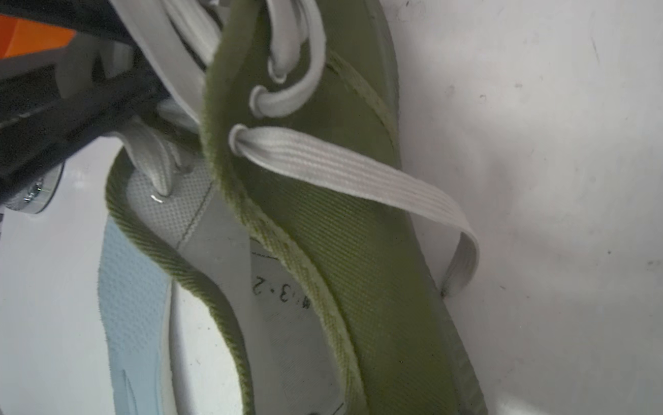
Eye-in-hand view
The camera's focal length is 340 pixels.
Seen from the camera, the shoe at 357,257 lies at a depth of 8.6cm.
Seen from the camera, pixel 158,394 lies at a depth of 22.2cm.
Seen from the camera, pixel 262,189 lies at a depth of 8.6cm.
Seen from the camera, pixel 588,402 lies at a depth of 10.3cm.
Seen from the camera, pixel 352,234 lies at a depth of 8.7cm.
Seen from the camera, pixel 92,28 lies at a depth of 10.1cm.
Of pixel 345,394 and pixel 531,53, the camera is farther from pixel 531,53.
